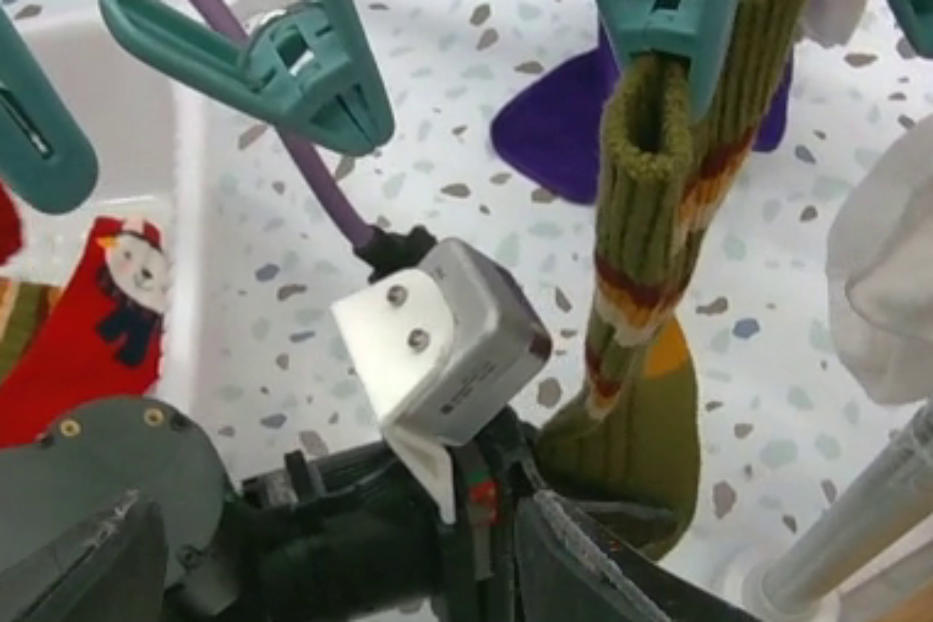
Question: If the hand keeps moving straight where it points, how far until the fingertips are level with the teal clip at (307, 77), in meters? No need to be exact.
Answer: 0.07

